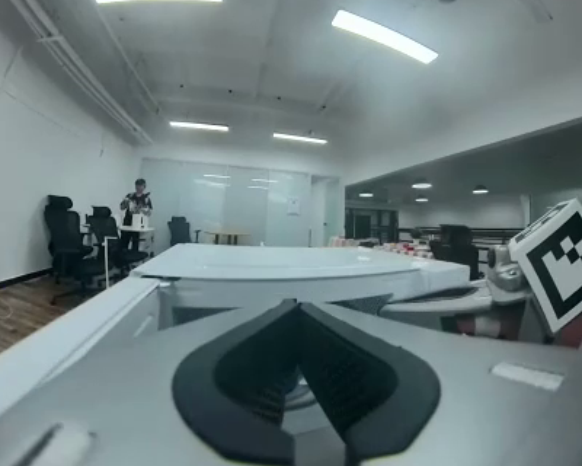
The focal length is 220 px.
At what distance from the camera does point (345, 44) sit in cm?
272.0

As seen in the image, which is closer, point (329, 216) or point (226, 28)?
point (226, 28)

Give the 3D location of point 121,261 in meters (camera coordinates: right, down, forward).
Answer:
(-2.625, 0.519, 2.988)

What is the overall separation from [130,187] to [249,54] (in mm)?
4468

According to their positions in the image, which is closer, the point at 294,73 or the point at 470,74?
the point at 470,74

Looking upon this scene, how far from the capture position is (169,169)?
5.396m

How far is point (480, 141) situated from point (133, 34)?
5.887m

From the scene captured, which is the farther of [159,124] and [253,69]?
[159,124]

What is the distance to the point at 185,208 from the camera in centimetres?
554.8

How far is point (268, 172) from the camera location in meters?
6.033

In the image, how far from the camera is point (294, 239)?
6278 millimetres

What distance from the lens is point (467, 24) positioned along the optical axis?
1.674 metres

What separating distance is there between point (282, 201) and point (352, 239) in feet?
8.271

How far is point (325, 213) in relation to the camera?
6652 millimetres

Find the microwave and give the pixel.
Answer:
[266,271]

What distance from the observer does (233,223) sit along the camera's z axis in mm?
5873

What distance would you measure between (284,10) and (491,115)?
333.8cm

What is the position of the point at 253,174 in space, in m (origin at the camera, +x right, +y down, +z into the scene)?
(-1.050, -1.635, 5.943)
